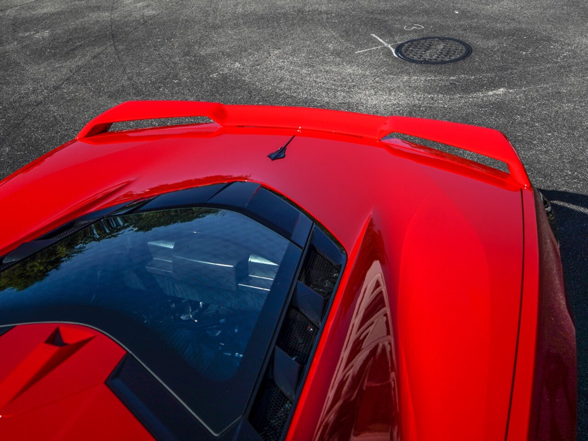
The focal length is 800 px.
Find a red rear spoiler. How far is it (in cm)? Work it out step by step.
Position in the image: (319, 122)
Endpoints: (93, 119), (510, 143)
Apparent size = sqrt((510 - 93)^2 + (143 - 119)^2) = 418 px
True size: about 177.6 cm
Distance = focal length * true size / apparent size = 800 * 177.6 / 418 = 339.9 cm
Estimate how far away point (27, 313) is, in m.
2.440
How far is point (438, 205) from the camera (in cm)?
285.0
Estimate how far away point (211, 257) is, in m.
2.606
